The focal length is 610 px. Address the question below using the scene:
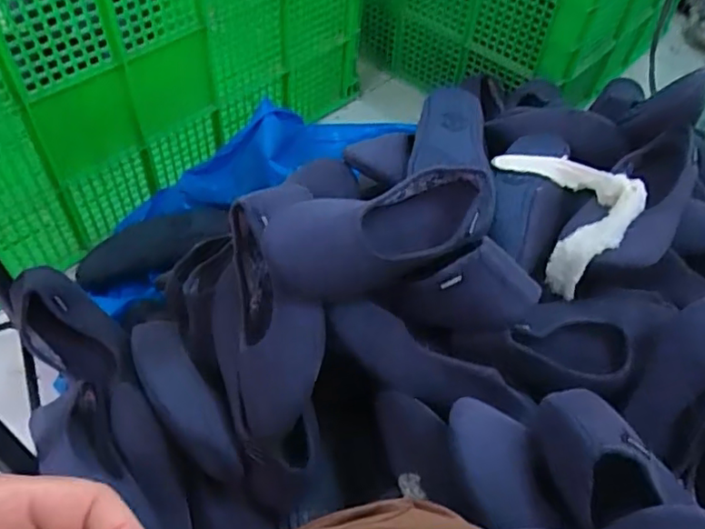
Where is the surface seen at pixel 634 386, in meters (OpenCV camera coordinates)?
(0.280, 0.121, 0.606)

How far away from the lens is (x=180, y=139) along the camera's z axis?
40.00 inches

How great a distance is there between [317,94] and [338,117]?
0.062 m

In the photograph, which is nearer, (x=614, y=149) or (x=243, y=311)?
(x=243, y=311)

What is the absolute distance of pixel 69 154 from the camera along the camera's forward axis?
867 mm

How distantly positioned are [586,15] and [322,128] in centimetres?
50.3

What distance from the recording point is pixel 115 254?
38.58 inches

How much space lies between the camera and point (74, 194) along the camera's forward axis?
36.32 inches

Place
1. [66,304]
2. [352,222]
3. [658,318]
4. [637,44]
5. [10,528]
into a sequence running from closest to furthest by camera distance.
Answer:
[10,528] < [352,222] < [658,318] < [66,304] < [637,44]

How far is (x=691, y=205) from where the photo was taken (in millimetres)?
714

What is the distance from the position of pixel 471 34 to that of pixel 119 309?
2.666 ft

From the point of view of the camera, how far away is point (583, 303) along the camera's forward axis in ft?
2.148

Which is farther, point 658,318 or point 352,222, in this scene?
point 658,318

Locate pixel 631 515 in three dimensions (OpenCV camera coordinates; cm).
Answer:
(21.0, 18.9, 45.8)

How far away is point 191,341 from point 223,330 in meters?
0.062

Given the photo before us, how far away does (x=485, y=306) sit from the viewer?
0.572 m

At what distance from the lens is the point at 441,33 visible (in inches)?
47.88

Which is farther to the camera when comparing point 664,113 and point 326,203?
point 664,113

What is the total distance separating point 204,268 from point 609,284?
45.5cm

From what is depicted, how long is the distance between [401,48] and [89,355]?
35.86 inches

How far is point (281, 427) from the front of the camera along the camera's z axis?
22.18 inches

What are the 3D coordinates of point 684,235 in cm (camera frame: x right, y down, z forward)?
(38.0, -3.3, 69.9)

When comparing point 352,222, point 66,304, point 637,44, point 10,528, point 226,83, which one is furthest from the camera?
point 637,44
